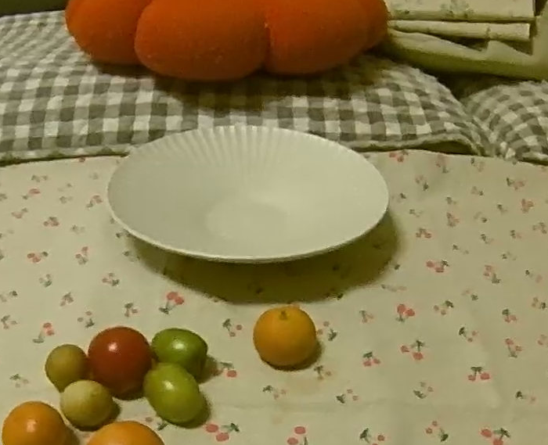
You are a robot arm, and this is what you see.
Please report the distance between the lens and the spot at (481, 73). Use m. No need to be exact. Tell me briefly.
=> Its depth is about 0.73 meters.
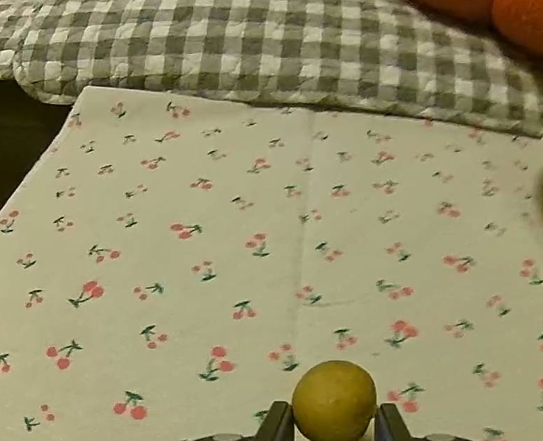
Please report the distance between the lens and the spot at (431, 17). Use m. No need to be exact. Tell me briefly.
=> Its depth is about 0.44 meters.
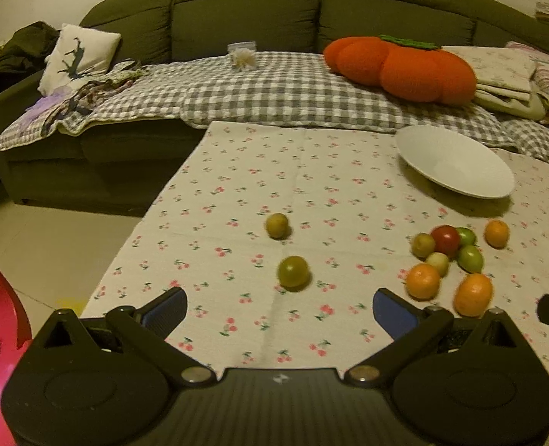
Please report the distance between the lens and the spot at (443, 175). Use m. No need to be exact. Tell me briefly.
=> Its depth is about 0.40 meters.
